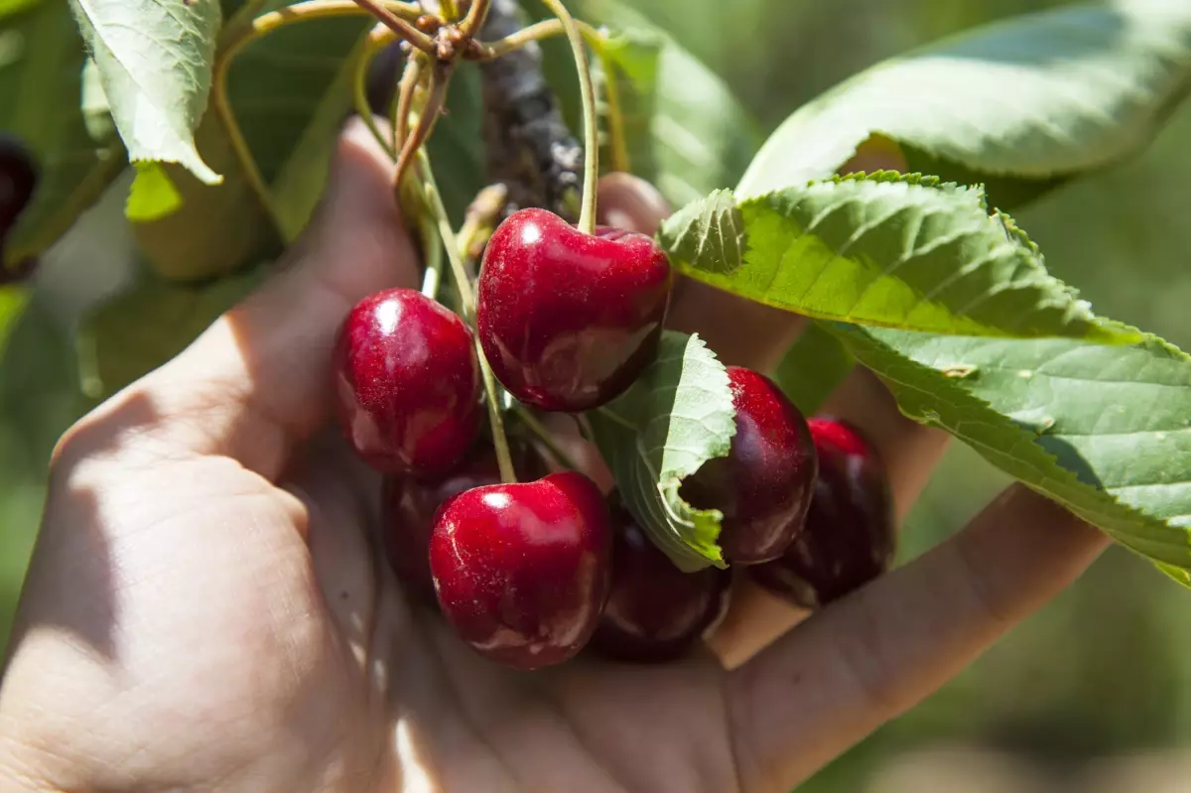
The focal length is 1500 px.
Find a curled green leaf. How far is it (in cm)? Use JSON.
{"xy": [671, 447], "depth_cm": 18.2}
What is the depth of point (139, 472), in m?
0.206
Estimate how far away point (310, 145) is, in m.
0.251
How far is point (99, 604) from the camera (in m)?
0.198
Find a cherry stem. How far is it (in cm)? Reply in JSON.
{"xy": [466, 314], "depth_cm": 20.7}
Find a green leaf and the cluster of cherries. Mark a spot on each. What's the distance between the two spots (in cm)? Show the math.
Green leaf: at (880, 258), depth ≈ 17.2 cm
Cluster of cherries: at (564, 519), depth ≈ 18.9 cm
Offset across the image ≈ 4.8 cm
Depth offset = 18.9 - 17.2 = 1.7 cm
Distance = sqrt(offset across the image^2 + depth offset^2) = sqrt(4.8^2 + 1.7^2) = 5.1 cm
